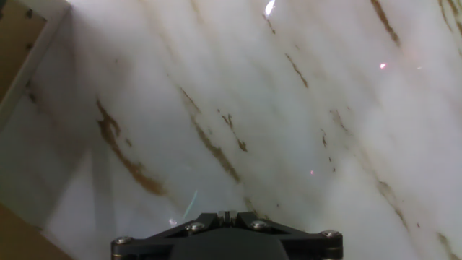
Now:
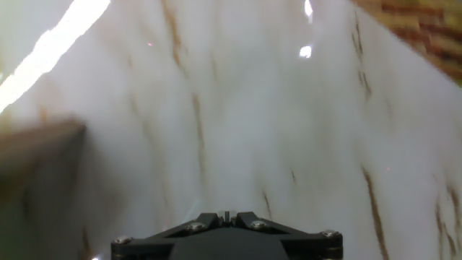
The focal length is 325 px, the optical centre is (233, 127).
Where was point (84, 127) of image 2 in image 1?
[69, 5]
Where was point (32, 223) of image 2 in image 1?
[46, 115]
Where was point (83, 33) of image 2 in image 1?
out of view
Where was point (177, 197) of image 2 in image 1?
[182, 46]
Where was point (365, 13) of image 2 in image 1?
out of view
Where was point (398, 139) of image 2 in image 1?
out of view
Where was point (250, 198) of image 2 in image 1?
[253, 26]
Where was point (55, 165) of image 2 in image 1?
[52, 52]
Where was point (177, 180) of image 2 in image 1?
[177, 31]
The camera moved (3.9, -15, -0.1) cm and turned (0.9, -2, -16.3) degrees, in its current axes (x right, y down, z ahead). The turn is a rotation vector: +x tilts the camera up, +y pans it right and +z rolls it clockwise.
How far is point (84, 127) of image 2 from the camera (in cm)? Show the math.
Same point in image 1: (69, 5)
Lens distortion: small
Corrected for the turn = (69, 5) rotated by (-0.9, 2, 16.3) degrees = (123, -26)
Parallax in y = -26 - 127 = -153 px
Pixels from centre = -26 - 127 = -153 px
Depth = (focal length * move down - pixels from centre * move ahead) / parallax = (325 * (-15) - (-153) * (-0.1)) / (-153) = (-4875 - 15.3) / (-153) = -4890.3 / (-153) = 32.0 cm
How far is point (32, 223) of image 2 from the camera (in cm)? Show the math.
Same point in image 1: (46, 115)
Lens distortion: small
Corrected for the turn = (46, 115) rotated by (-0.9, 2, 16.3) degrees = (71, 71)
Parallax in y = 71 - 223 = -152 px
Pixels from centre = 71 - 127 = -56 px
Depth = (focal length * move down - pixels from centre * move ahead) / parallax = (325 * (-15) - (-56) * (-0.1)) / (-152) = (-4875 - 5.6) / (-152) = -4880.6 / (-152) = 32.1 cm
